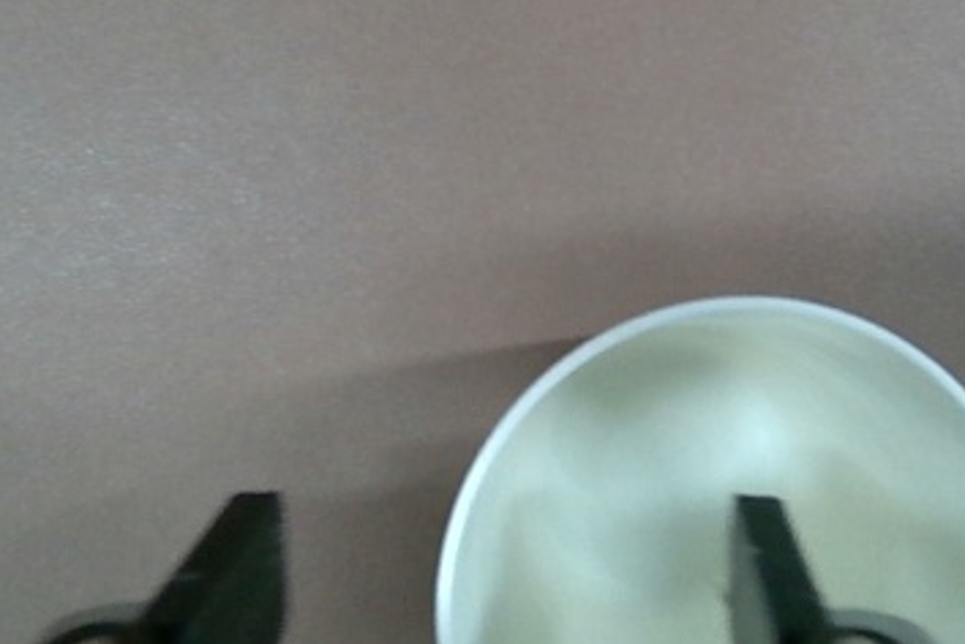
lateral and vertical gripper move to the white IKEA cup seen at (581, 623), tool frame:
right: 1.2cm, down: 2.3cm
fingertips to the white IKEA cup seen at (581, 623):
3.9cm
